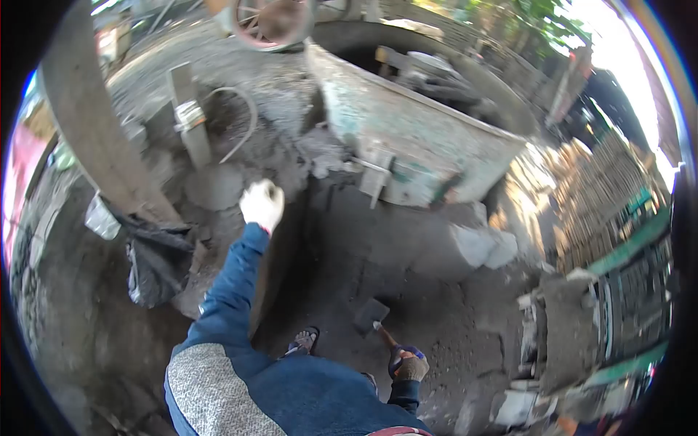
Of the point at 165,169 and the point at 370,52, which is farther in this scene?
the point at 370,52

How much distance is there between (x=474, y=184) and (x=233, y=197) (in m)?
1.136

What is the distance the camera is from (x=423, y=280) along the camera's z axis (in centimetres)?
150.6

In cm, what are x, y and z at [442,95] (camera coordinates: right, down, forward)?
(50.1, -65.2, 96.1)

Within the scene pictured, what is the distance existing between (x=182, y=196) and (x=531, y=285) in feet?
8.069

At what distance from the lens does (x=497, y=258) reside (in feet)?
4.300

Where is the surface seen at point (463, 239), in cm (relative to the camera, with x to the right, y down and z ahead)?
(70.8, 11.6, 122.0)

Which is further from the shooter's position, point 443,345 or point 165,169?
point 443,345

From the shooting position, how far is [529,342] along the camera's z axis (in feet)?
3.644

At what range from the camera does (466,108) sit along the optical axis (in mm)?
1096

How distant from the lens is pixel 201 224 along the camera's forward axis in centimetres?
73.0

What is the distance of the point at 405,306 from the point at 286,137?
4.227 feet

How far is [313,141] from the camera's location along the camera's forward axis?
1.011m

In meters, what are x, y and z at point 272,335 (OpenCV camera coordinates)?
(-0.474, 0.742, 1.240)

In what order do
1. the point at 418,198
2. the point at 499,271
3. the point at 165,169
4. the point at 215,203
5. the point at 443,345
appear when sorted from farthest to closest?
the point at 499,271, the point at 443,345, the point at 418,198, the point at 215,203, the point at 165,169

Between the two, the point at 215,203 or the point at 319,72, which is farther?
the point at 319,72

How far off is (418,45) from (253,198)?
180.1 cm

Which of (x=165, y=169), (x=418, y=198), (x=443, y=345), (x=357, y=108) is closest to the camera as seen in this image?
(x=165, y=169)

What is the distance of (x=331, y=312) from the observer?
1.493 m

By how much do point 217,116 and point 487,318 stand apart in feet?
6.998

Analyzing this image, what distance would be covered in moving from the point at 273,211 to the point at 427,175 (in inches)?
28.32

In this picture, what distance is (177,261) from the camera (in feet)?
1.543

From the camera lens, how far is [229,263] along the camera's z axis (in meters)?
0.417
